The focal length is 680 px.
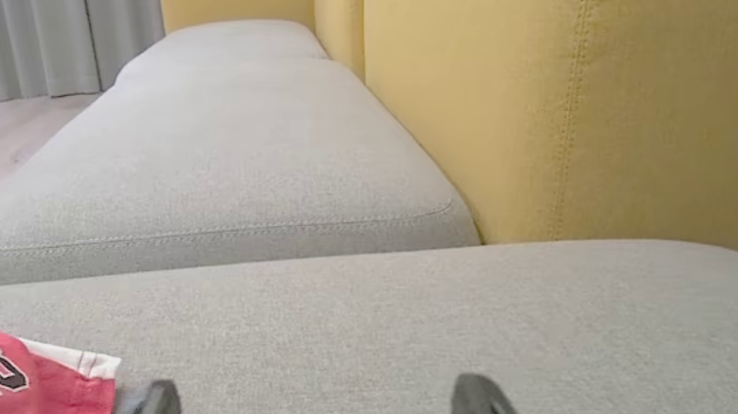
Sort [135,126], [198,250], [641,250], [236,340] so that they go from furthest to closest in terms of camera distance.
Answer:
[135,126] > [198,250] > [641,250] > [236,340]

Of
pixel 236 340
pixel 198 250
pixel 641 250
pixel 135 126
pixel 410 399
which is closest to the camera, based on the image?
pixel 410 399

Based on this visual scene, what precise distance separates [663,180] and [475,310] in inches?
12.76

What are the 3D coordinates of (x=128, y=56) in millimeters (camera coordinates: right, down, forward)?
(-1291, -795, 3732)

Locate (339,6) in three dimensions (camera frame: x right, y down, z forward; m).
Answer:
(-0.085, -0.523, 1.937)

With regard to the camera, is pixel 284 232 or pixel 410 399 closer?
pixel 410 399

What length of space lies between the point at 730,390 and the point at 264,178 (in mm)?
525

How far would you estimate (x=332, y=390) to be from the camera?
30.4 cm

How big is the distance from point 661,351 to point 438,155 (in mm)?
603

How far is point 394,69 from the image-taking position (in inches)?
50.93

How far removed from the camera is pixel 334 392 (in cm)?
30.1

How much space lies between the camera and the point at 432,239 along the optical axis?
27.72 inches

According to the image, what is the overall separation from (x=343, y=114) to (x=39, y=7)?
3.19 m

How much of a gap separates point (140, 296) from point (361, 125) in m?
0.59

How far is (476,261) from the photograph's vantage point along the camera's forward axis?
0.47 metres

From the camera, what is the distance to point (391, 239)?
68.9cm

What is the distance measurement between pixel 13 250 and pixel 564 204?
1.734ft

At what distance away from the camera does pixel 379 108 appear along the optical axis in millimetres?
1130

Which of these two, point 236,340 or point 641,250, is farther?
point 641,250

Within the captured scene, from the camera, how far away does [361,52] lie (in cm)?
173.8

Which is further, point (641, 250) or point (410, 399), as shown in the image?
point (641, 250)

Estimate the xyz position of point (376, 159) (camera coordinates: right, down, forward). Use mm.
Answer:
(7, -52, 812)

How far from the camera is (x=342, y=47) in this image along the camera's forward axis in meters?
1.89
